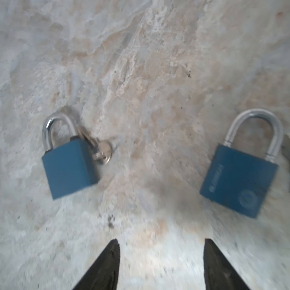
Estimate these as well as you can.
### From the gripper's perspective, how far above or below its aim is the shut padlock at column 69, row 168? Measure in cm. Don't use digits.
Up two centimetres.

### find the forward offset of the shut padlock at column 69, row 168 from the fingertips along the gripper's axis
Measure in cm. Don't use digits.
Six centimetres.

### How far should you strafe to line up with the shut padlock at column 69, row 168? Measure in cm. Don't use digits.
Left seven centimetres.

